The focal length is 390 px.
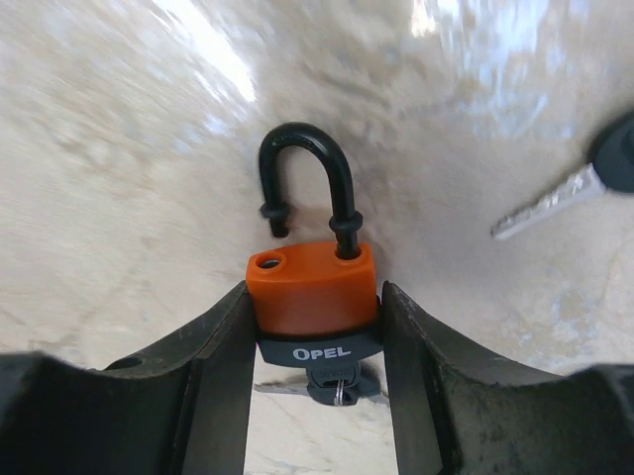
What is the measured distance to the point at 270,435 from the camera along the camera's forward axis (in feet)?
0.771

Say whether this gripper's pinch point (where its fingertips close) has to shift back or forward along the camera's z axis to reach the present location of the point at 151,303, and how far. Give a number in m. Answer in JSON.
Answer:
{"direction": "forward", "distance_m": 0.021}

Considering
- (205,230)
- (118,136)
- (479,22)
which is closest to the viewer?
(479,22)

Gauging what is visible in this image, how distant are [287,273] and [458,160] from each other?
66mm

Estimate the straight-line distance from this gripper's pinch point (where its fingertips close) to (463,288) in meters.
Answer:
0.057

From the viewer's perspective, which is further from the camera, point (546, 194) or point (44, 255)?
point (44, 255)

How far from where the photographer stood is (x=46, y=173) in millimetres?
134

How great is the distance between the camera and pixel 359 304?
0.428 ft

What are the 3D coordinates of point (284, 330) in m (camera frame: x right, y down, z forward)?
(-0.014, 0.030, 0.134)

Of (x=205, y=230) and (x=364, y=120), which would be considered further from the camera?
(x=205, y=230)

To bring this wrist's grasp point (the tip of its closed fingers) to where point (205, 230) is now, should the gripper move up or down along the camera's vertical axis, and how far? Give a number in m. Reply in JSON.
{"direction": "up", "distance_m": 0.023}

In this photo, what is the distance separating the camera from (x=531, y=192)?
130 mm

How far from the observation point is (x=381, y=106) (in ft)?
0.378

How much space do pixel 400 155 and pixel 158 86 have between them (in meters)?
0.077

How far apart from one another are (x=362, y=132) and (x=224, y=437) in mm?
92

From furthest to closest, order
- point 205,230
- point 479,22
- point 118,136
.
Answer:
point 205,230, point 118,136, point 479,22

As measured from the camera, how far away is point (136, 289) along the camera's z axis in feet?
0.544

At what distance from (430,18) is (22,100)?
12.4 cm

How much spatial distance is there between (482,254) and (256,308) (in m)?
0.085

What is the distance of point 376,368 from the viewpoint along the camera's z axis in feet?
0.620

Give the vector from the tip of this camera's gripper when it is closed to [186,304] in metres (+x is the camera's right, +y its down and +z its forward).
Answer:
(-0.059, 0.009, 0.020)

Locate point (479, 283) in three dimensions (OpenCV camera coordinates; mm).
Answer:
(62, 16, 154)

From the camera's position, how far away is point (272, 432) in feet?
0.762

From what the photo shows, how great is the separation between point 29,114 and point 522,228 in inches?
6.62

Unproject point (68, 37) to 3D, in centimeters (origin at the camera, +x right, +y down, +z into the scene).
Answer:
(-7.2, -5.8, 10.8)

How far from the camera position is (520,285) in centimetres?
15.4

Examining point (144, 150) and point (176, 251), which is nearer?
point (144, 150)
